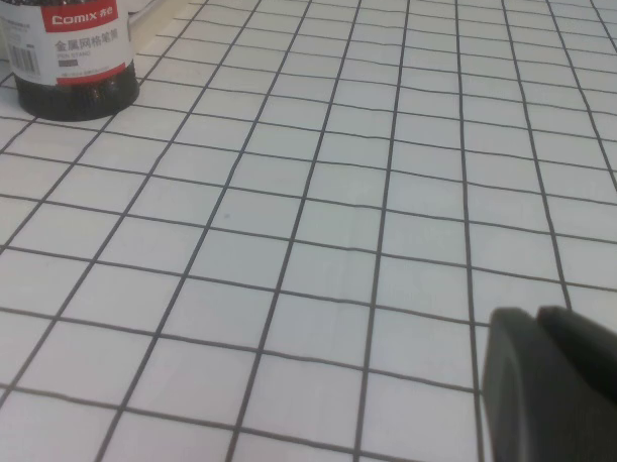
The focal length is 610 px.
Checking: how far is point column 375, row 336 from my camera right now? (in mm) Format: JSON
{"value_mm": 289}
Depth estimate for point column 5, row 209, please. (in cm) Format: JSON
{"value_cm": 35}
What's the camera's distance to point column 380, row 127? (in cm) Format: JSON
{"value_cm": 44}
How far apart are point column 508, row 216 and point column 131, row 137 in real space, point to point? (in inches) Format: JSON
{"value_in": 10}
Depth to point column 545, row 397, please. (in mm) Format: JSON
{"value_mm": 81}
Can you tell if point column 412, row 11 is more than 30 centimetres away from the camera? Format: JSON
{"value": true}
